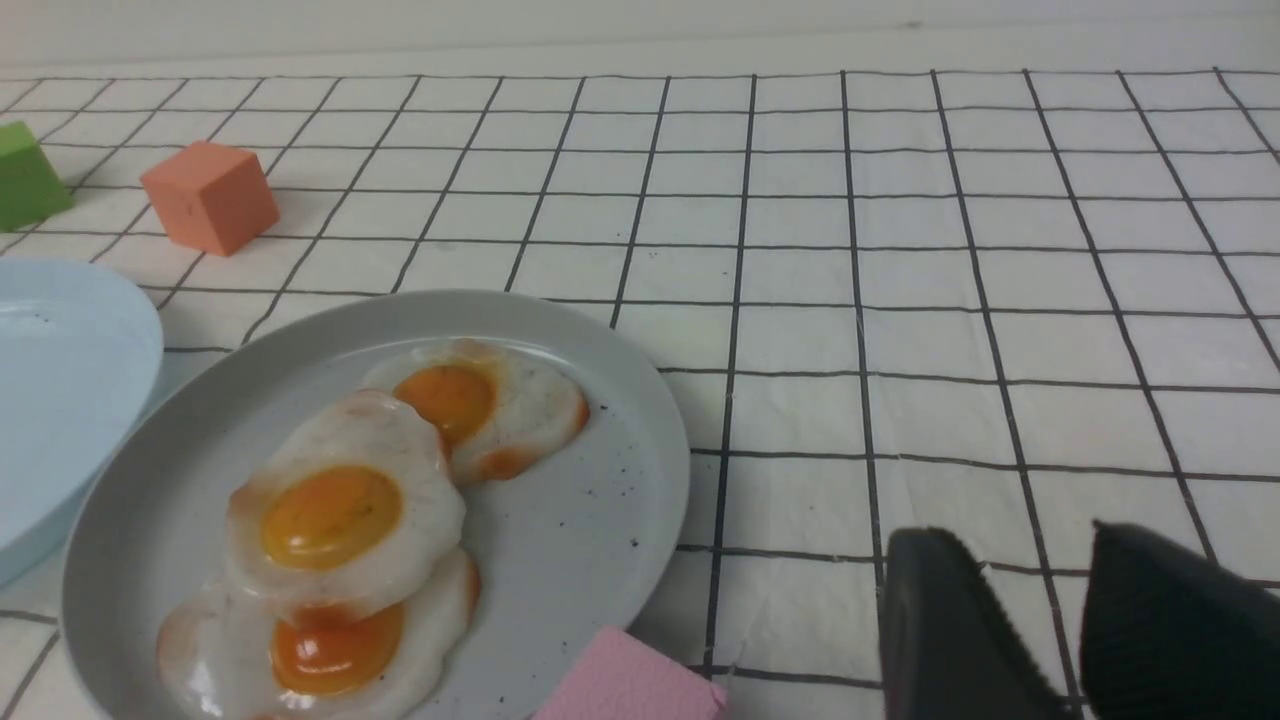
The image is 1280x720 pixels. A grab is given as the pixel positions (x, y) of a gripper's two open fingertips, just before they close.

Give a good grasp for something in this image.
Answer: [[142, 223], [247, 243]]

